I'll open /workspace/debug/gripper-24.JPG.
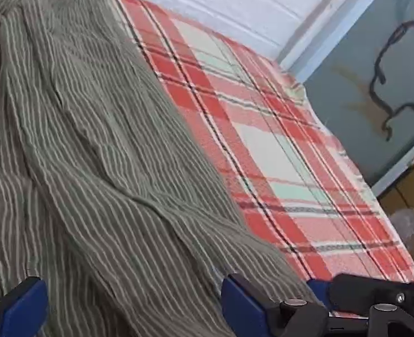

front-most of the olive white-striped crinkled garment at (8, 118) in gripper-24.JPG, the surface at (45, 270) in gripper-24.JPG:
the surface at (45, 270) in gripper-24.JPG
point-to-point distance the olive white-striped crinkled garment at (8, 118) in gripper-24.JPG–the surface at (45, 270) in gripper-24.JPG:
4.0 inches
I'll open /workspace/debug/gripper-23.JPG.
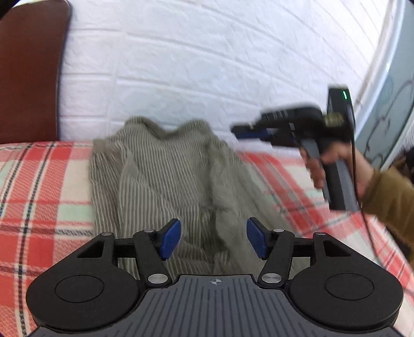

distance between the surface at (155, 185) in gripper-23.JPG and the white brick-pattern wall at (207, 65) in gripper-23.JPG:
8.9 inches
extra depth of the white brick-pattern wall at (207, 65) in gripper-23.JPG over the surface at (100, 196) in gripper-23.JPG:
4.5 inches
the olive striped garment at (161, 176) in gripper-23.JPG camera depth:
9.7 inches
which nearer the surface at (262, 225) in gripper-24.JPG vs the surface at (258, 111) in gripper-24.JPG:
the surface at (262, 225) in gripper-24.JPG
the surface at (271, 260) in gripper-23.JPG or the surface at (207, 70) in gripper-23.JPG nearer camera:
the surface at (271, 260) in gripper-23.JPG
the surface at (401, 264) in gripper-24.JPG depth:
19.1 inches
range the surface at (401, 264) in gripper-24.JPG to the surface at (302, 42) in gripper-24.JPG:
20.3 inches
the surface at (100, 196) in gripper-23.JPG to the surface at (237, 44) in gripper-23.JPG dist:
12.9 inches
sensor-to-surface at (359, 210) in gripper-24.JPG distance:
20.3 inches
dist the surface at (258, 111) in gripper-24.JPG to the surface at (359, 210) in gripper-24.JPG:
7.2 inches
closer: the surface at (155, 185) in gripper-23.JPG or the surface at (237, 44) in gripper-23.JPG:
the surface at (155, 185) in gripper-23.JPG
